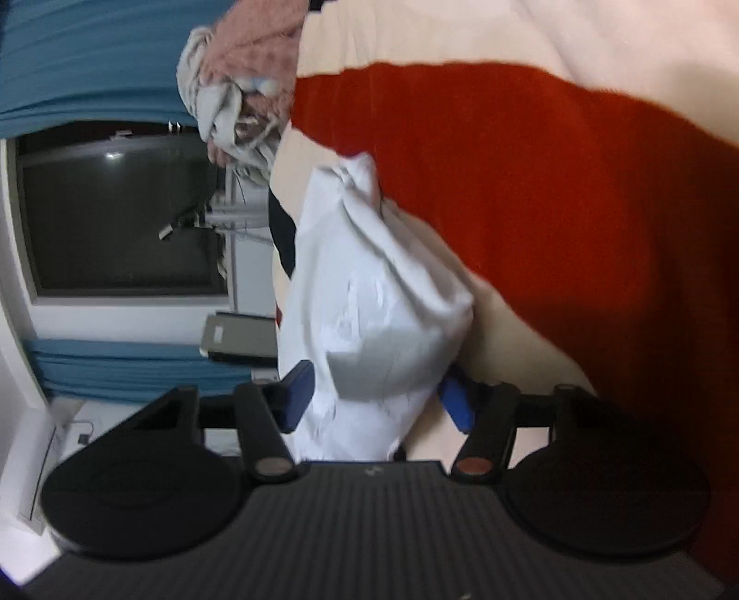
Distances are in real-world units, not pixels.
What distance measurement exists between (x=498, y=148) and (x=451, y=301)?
6.6cm

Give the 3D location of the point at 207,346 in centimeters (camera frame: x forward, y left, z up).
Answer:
(114.5, 62.0, -22.0)

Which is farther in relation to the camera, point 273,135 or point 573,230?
point 273,135

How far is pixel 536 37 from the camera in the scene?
0.101 metres

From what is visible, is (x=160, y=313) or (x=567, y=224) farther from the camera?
(x=160, y=313)

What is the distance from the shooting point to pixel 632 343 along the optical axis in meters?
0.077

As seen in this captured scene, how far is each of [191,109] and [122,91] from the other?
48.8 cm

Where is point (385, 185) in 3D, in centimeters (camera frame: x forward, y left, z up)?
(21.7, -0.7, 6.6)

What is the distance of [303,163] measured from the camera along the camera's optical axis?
431mm

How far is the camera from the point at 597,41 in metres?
0.073

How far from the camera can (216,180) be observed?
1.594 meters

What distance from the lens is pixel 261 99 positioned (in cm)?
96.9

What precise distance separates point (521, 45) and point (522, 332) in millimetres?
121

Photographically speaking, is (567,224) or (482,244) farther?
(482,244)

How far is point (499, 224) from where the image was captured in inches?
5.03

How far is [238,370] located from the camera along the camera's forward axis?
6.180 ft

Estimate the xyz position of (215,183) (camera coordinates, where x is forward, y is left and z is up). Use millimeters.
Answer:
(1596, 834, 539)

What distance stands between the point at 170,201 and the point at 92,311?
86.4 centimetres

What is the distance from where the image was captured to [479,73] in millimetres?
135

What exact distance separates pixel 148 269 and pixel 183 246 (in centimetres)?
27.3

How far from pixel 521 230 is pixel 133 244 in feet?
6.724

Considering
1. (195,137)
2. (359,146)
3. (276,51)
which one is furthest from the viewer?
(195,137)

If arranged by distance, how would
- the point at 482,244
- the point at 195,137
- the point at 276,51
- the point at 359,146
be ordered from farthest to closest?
the point at 195,137
the point at 276,51
the point at 359,146
the point at 482,244
